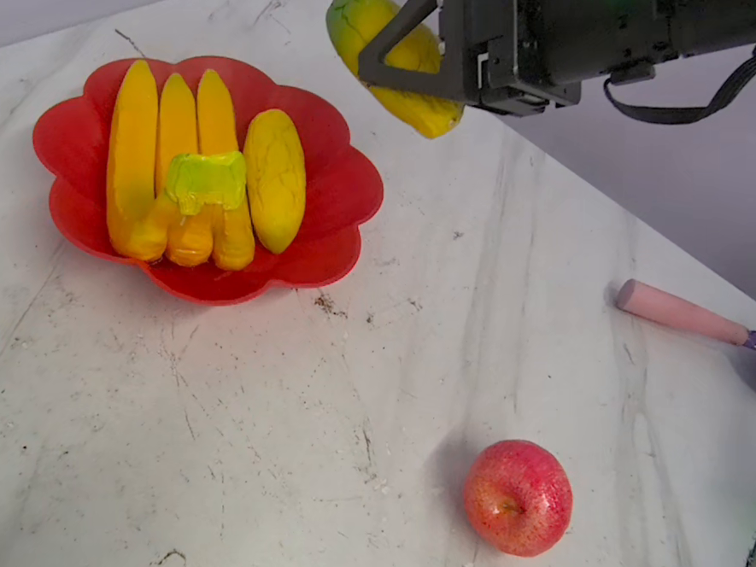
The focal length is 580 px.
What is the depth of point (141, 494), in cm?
33.5
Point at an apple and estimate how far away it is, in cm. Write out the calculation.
Position in the image: (518, 497)
Opposite edges: (480, 536), (557, 460)
Apparent span = √((557 − 480)² + (536 − 460)²) = 108 px
Physical span ≈ 6.1 cm
Distance = focal length × physical span ÷ apparent span = 580 × 6.1 ÷ 108 = 32.8 cm
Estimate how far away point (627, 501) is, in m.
0.40
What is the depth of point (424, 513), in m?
0.36
